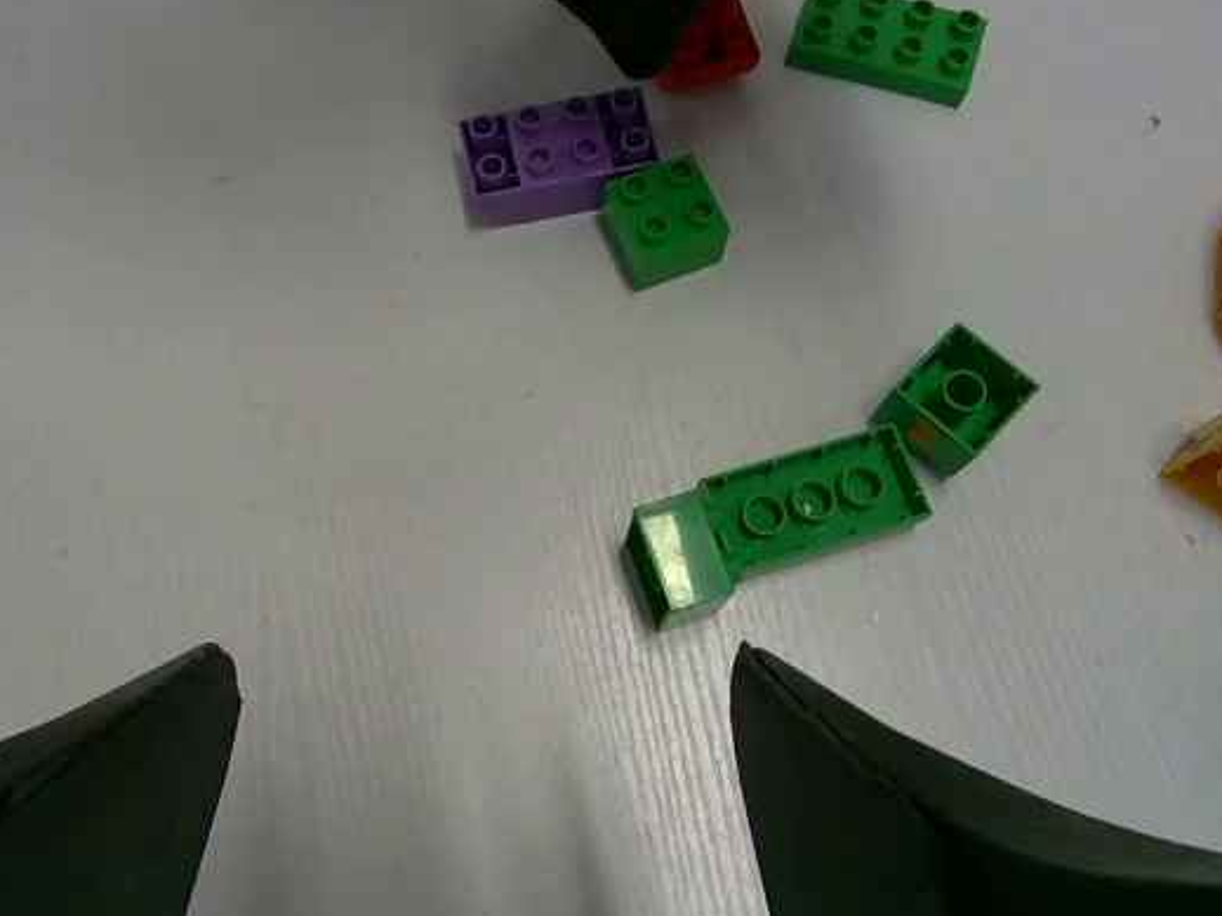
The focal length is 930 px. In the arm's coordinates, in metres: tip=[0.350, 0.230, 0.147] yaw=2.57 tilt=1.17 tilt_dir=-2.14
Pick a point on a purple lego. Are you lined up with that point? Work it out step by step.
Purple lego: at (545, 163)
Spot straight below the gripper: (503, 748)
Offset right in the picture ≈ 0.012 m
Offset up in the picture ≈ 0.185 m
Picture right, in the arm's axes = (cos(yaw), sin(yaw)) = (cos(2.57), sin(2.57)) = (-0.841, 0.541)
Picture up, in the arm's axes = (-sin(yaw), cos(yaw)) = (-0.541, -0.841)
Move = offset right × picture right + offset up × picture up = 0.012 × (-0.841, 0.541) + 0.185 × (-0.541, -0.841) = (-0.110, -0.149) m
Goal = tip + move = (0.350, 0.230) + (-0.110, -0.149) = (0.240, 0.081) m
Length of the move = √((-0.110)² + (-0.149)²) = 0.185 m
Lined up (within 0.02 m)? 0.185 ≥ 0.02, so no
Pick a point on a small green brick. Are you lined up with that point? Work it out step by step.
Small green brick: at (961, 394)
Spot straight below the gripper: (503, 748)
Offset right in the picture ≈ 0.141 m
Offset up in the picture ≈ 0.106 m
Picture right, in the arm's axes = (cos(yaw), sin(yaw)) = (cos(2.57), sin(2.57)) = (-0.841, 0.541)
Picture up, in the arm's axes = (-sin(yaw), cos(yaw)) = (-0.541, -0.841)
Move = offset right × picture right + offset up × picture up = 0.141 × (-0.841, 0.541) + 0.106 × (-0.541, -0.841) = (-0.176, -0.013) m
Goal = tip + move = (0.350, 0.230) + (-0.176, -0.013) = (0.174, 0.217) m
Length of the move = √((-0.176)² + (-0.013)²) = 0.176 m
Lined up (within 0.02 m)? 0.176 ≥ 0.02, so no
